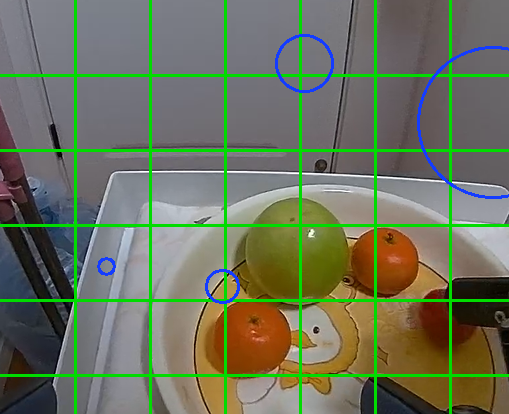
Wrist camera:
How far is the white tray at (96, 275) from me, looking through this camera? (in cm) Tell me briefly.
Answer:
The camera is 24.6 centimetres from the white tray at (96, 275).
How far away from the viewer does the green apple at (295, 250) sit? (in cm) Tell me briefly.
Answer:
Roughly 24.1 centimetres from the viewpoint.
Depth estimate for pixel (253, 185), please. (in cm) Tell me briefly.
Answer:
It's 30.7 centimetres away.
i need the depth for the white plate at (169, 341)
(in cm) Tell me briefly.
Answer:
About 21.7 centimetres from the camera.
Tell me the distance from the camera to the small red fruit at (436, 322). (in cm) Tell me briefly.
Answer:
24.3 centimetres, roughly.
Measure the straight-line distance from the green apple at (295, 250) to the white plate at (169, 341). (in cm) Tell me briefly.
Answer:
They're about 7.5 centimetres apart.
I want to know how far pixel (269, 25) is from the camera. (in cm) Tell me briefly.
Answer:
Its depth is about 111.0 centimetres.
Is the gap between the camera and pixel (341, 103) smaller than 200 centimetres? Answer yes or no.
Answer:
Yes.
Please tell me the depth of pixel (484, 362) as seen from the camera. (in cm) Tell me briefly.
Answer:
Roughly 24.3 centimetres.
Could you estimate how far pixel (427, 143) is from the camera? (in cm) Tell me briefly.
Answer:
I'd say 117.3 centimetres.
